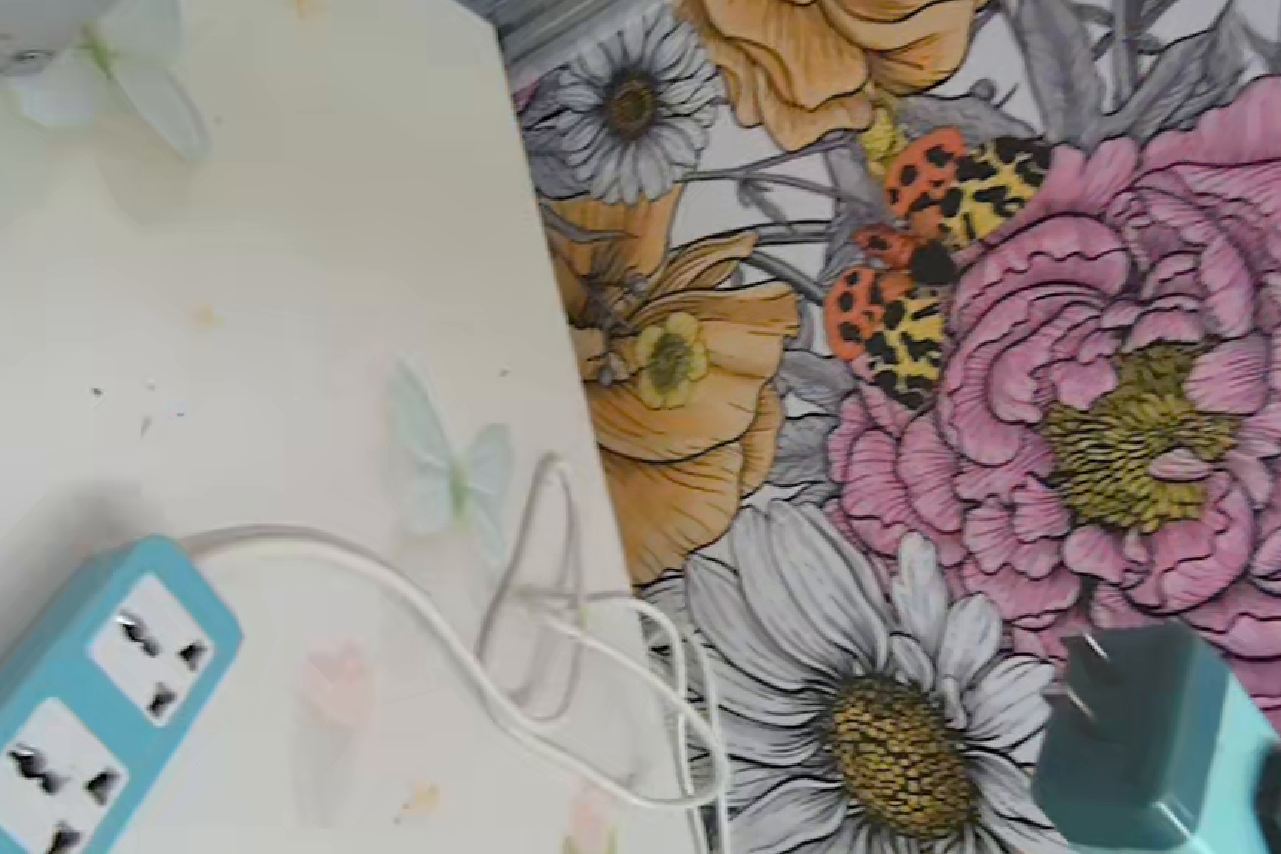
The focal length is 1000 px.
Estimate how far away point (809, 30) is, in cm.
64.3
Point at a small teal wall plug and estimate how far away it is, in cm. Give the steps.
Pixel: (1147, 795)
Edges: (1034, 782), (1259, 779)
Apparent span = √((1259 - 1034)² + (782 - 779)²) = 225 px
True span ≈ 4.3 cm
Distance from the camera = focal length × true span / apparent span = 1000 × 4.3 / 225 = 19.1 cm
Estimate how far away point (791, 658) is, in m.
0.685
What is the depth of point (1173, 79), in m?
0.546
